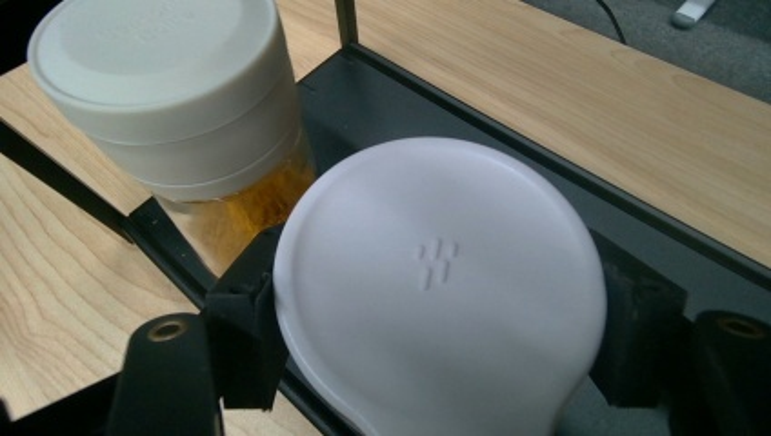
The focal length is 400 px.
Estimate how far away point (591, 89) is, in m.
0.29
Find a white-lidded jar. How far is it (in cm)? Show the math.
Position in the image: (440, 291)
Opposite edges: (275, 286), (604, 286)
Size in the image = 604 - 275 = 329 px
Physical size ~ 5.0 cm
Depth = focal length * physical size / size in the image = 400 * 5.0 / 329 = 6.1 cm
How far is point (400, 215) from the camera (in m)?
0.07
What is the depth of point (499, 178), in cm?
6.9
